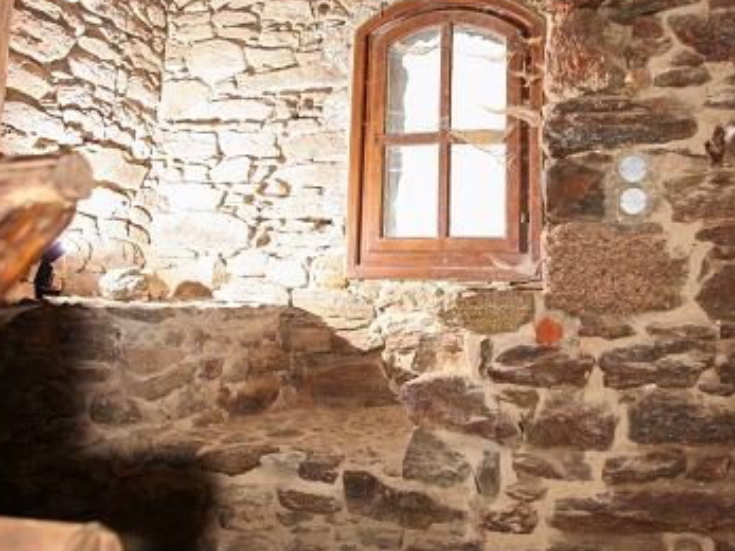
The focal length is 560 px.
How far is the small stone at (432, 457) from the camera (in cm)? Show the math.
Endpoints: (405, 452), (470, 468)
Physical size ≈ 22.5 cm
Size in the image = √((470 − 405)² + (468 − 452)²) = 67 px
Distance from the camera = focal length × physical size ÷ size in the image = 560 × 22.5 ÷ 67 = 188.1 cm
